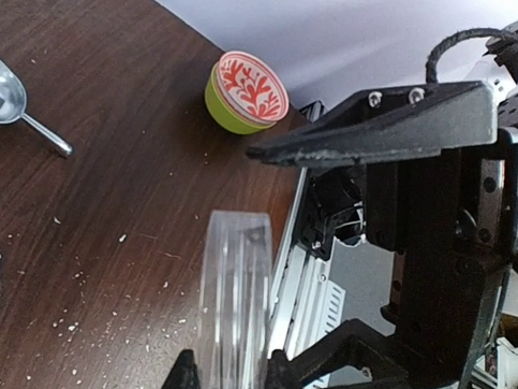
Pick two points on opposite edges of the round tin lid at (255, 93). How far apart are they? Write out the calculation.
Physical span ≈ 11.5 cm
Endpoints: (220, 58), (281, 118)
Span in pixels = √((281 - 220)² + (118 - 58)²) = 86 px
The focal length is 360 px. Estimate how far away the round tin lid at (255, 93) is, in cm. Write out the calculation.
Depth = focal length · physical span / span in pixels = 360 · 11.5 / 86 = 48.1 cm
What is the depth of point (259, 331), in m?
0.085
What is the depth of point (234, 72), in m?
0.497
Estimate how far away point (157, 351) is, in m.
0.319
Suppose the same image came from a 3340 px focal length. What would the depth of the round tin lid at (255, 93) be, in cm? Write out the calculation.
Depth = focal length · physical span / span in pixels = 3340 · 11.5 / 86 = 446.6 cm
